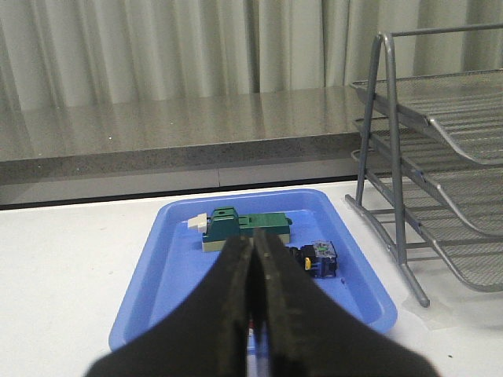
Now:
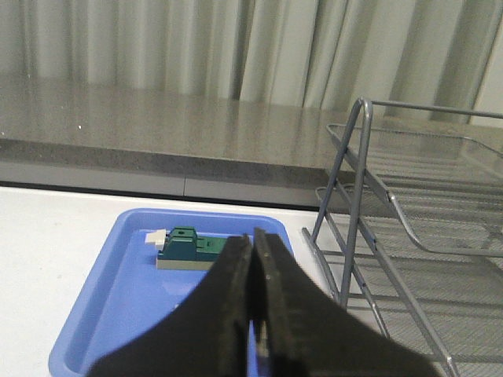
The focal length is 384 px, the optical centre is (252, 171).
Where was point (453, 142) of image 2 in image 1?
[493, 77]
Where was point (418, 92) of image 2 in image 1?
[443, 48]
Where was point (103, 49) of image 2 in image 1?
[121, 70]
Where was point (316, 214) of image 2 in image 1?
[357, 178]
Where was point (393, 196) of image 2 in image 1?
[432, 119]
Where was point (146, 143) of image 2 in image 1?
[174, 140]
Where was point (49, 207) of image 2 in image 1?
[92, 216]
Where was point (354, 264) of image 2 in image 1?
[406, 208]
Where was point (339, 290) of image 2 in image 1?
[395, 243]
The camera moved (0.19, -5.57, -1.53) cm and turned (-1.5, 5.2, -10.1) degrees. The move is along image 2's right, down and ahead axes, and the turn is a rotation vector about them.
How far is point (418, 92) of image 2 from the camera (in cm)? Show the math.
In image 1: (443, 48)
Lens distortion: small
Without the rotation = (443, 48) rotated by (1.5, -5.2, 10.1) degrees = (421, 74)
Shift in y = 74 - 92 = -18 px
Pixels from centre = 74 - 171 = -97 px
Depth = (focal length * move down - pixels from centre * move ahead) / shift = (384 * (-5.57) - (-97) * (-1.53)) / (-18) = (-2138.88 - 148.41) / (-18) = -2287.29 / (-18) = 127.1 cm
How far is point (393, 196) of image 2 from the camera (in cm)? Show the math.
In image 1: (432, 119)
Lens distortion: small
Without the rotation = (432, 119) rotated by (1.5, -5.2, 10.1) degrees = (399, 139)
Shift in y = 139 - 196 = -57 px
Pixels from centre = 139 - 171 = -32 px
Depth = (focal length * move down - pixels from centre * move ahead) / shift = (384 * (-5.57) - (-32) * (-1.53)) / (-57) = (-2138.88 - 48.96) / (-57) = -2187.84 / (-57) = 38.4 cm
